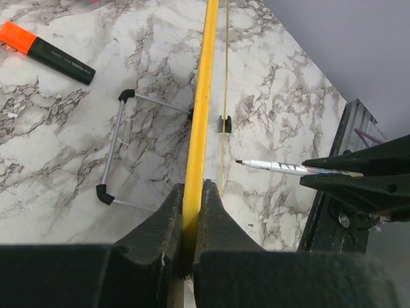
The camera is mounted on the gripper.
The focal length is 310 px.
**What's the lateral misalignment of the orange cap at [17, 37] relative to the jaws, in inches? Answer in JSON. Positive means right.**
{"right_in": -8.0}

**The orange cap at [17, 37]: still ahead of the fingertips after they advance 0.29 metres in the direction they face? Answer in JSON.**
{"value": false}

